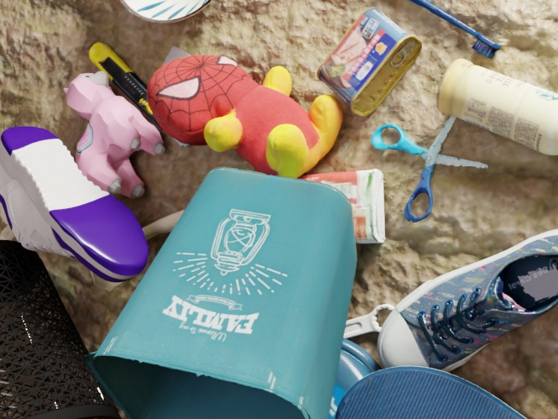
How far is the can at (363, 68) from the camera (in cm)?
80.2
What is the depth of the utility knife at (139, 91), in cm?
94.6
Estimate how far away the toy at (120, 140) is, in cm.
93.6
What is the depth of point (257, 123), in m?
0.778
